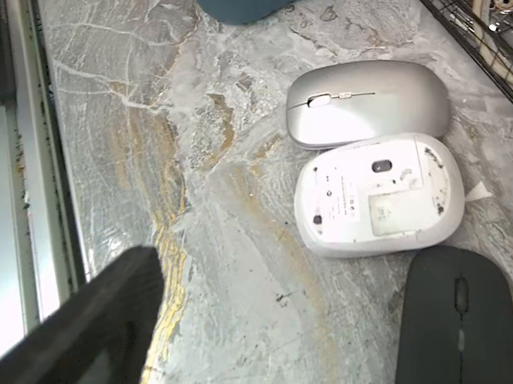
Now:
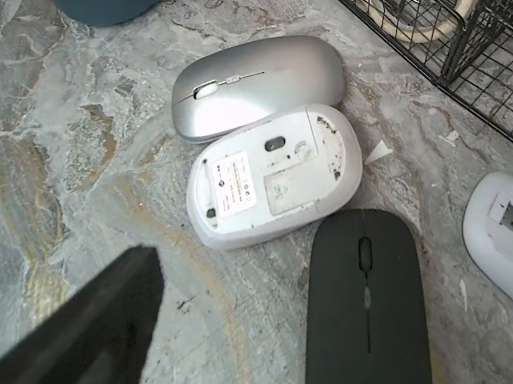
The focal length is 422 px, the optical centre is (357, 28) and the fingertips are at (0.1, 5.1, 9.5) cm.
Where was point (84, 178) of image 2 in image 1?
[206, 160]
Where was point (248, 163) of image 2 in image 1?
[355, 179]
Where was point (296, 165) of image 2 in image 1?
[401, 191]
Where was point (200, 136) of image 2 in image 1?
[310, 143]
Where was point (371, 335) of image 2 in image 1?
[462, 378]
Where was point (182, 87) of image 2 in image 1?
[297, 93]
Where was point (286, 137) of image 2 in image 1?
[393, 162]
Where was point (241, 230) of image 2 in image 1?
[344, 242]
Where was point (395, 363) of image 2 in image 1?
out of view
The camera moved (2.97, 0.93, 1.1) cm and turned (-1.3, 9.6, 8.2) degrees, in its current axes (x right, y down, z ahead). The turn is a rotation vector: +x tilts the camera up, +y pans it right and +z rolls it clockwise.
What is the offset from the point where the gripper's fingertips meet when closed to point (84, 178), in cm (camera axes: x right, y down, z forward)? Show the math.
Match in image 1: (206, 160)
Lens distortion: small
Without the rotation = (206, 160) rotated by (1.3, -9.6, -8.2) degrees = (144, 186)
Parallax in x = 144 − 84 = 60 px
Pixels from centre = 144 − 357 = -213 px
Depth = (focal length × move right − pixels from centre × move ahead) / parallax = (422 × 2.97 − (-213) × 1.1) / 60 = (1253.34 − (-234.3)) / 60 = 1487.64 / 60 = 24.8 cm
Right of the camera ≈ -16.1 cm
Down from the camera ≈ 8.2 cm
Offset = (right, down, depth) − fingertips = (-16.1, 8.2, 24.8) − (0.1, 5.1, 9.5) = (-16.2, 3.1, 15.3) cm
Between the fingers? no
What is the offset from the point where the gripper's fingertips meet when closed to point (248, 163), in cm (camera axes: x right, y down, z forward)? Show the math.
Match in image 1: (355, 179)
Lens distortion: small
Without the rotation = (355, 179) rotated by (1.3, -9.6, -8.2) degrees = (305, 174)
Parallax in x = 305 − 248 = 57 px
Pixels from centre = 305 − 357 = -52 px
Depth = (focal length × move right − pixels from centre × move ahead) / parallax = (422 × 2.97 − (-52) × 1.1) / 57 = (1253.34 − (-57.2)) / 57 = 1310.54 / 57 = 23.0 cm
Right of the camera ≈ -5.9 cm
Down from the camera ≈ 6.8 cm
Offset = (right, down, depth) − fingertips = (-5.9, 6.8, 23.0) − (0.1, 5.1, 9.5) = (-6.0, 1.7, 13.5) cm
Between the fingers? no
